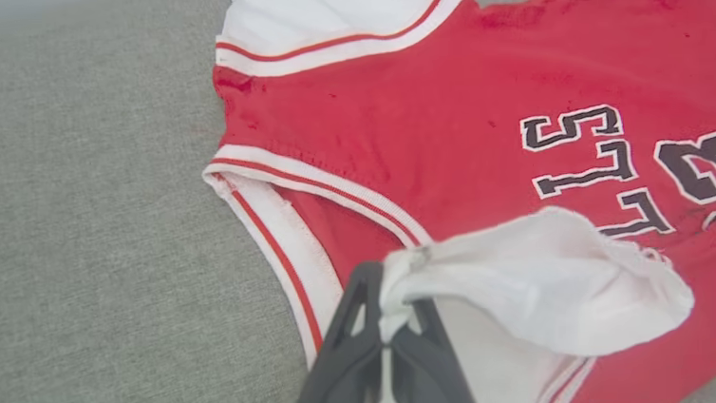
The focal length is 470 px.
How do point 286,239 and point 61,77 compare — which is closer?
point 286,239

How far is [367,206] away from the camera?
0.220 m

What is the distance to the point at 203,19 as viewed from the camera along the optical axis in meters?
0.311

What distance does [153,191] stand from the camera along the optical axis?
231 mm

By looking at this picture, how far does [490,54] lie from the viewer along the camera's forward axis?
29.0 centimetres

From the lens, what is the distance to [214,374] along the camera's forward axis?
0.609 ft

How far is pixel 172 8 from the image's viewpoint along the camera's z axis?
0.320m

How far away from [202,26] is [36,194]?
14.1cm

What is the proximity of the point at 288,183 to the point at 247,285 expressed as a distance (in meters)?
0.050

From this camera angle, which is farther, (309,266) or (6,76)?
(6,76)

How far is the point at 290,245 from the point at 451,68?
14.8 centimetres

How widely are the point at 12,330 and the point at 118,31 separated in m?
0.190

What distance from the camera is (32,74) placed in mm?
280

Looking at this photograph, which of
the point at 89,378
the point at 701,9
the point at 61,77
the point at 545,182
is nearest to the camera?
the point at 89,378

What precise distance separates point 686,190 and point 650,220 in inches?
1.34

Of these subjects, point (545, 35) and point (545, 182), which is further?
point (545, 35)

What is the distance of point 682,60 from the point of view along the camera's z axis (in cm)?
30.0

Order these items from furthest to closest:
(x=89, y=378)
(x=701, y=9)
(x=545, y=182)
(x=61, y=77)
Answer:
(x=701, y=9) > (x=61, y=77) > (x=545, y=182) > (x=89, y=378)

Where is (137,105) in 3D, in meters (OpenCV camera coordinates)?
(-0.117, -0.051, 0.264)

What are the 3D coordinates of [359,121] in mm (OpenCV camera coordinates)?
(1, -43, 256)

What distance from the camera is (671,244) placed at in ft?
0.709

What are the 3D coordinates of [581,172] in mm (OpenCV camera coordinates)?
(120, -16, 242)

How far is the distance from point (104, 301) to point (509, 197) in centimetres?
19.0
